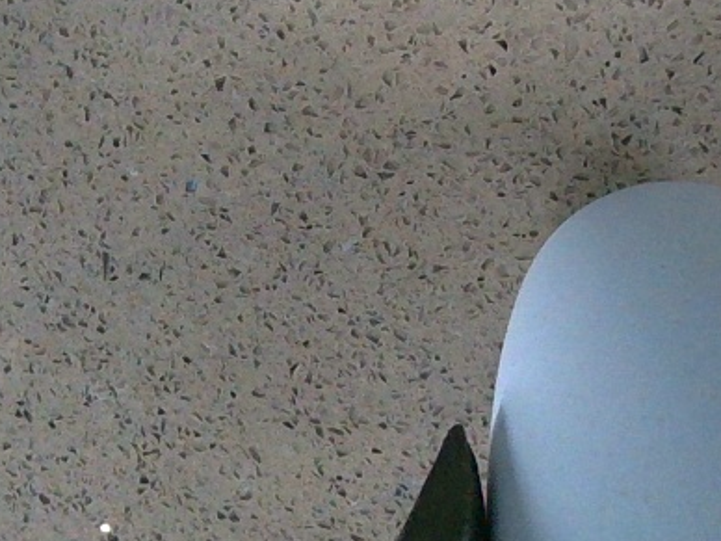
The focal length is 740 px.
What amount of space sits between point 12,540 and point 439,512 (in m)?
0.159

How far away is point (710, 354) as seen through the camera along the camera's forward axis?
0.072 meters

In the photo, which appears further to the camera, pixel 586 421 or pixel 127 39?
pixel 127 39

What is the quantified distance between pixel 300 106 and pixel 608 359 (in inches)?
4.26

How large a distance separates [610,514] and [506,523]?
14 millimetres

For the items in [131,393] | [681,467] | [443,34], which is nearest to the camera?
[681,467]

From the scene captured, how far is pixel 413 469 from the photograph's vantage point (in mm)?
169

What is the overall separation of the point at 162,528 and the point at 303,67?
0.382 feet

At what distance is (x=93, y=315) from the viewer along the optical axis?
0.183 m

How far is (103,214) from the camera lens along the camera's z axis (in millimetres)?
181

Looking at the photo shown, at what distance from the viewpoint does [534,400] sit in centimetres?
8.6

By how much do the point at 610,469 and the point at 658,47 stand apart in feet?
0.368

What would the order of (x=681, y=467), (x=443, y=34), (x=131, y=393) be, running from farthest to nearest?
(x=131, y=393)
(x=443, y=34)
(x=681, y=467)

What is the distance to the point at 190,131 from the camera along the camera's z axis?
0.175 metres

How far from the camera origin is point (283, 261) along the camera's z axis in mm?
172

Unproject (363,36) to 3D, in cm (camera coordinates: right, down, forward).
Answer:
(0.1, -5.1, 16.5)

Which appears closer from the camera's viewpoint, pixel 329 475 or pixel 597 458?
pixel 597 458

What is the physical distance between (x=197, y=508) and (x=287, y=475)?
25 millimetres

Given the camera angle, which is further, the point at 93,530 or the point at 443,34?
the point at 93,530

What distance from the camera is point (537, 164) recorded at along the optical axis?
0.157 meters

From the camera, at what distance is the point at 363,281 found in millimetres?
169

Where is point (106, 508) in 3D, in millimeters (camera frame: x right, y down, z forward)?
(-63, 60, 187)

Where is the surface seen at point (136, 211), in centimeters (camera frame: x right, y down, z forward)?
(-5.2, -1.4, 17.9)
